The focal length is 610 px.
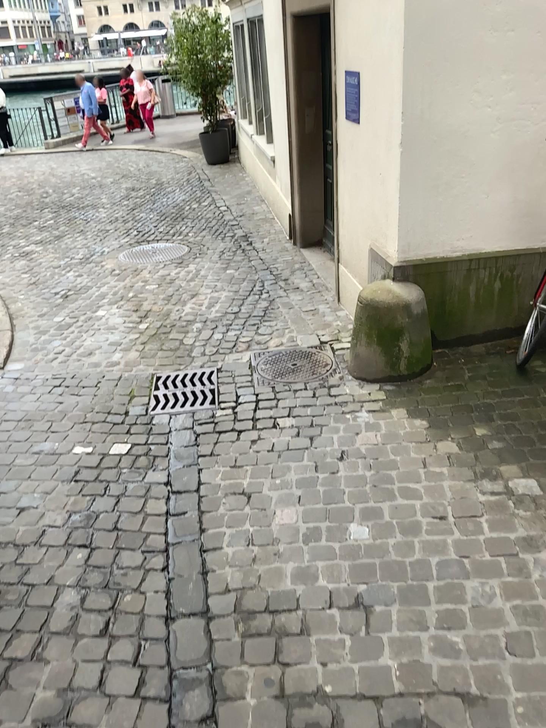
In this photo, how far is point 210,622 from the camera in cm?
191

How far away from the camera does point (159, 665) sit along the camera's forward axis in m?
1.77

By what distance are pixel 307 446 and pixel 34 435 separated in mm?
1390

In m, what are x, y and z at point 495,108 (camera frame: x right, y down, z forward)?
(1.10, -1.22, 2.99)

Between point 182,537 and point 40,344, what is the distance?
2.31 m

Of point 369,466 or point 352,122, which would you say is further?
point 352,122

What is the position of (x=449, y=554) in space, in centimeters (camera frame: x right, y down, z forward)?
(60, 67, 206)

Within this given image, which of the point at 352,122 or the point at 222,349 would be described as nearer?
the point at 352,122

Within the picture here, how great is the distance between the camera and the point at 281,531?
2.26 meters

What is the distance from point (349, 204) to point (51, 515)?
8.38 ft

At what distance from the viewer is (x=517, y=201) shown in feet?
10.6

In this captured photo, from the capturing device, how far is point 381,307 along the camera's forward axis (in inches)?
126

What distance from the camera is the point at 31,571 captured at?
7.09ft

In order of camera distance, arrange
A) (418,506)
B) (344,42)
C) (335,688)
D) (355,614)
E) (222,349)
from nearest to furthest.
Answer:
1. (335,688)
2. (355,614)
3. (418,506)
4. (344,42)
5. (222,349)

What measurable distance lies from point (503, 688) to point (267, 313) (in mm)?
3154

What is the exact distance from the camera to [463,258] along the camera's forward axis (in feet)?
11.0

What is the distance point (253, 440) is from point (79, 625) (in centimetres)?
119

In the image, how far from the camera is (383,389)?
322cm

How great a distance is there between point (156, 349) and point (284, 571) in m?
2.22

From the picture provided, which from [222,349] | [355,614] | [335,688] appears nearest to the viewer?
[335,688]

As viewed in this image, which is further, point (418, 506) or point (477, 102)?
point (477, 102)

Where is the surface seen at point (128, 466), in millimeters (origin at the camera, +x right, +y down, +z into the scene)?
(-657, 504, 2773)

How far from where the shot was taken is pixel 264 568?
209 cm
